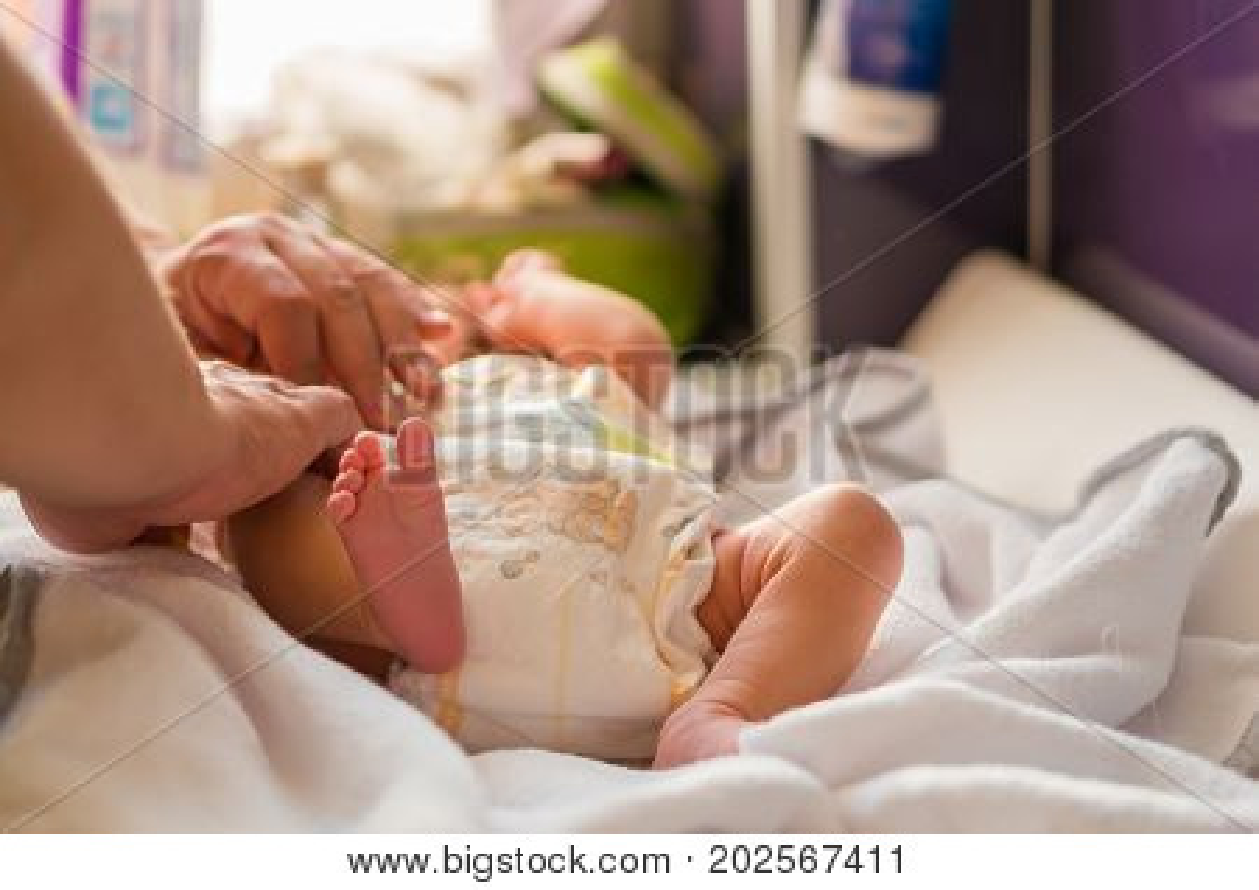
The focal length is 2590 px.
the baby at (569, 549) broader than 10 cm
[a] No [b] Yes
-> b
How far off is the baby at (569, 549) from whoever took this picture?
[a] 82 cm [b] 43 cm
-> a
depth from camera for the white disposable diaper at (566, 563)
[a] 53 cm [b] 82 cm [c] 35 cm
-> b
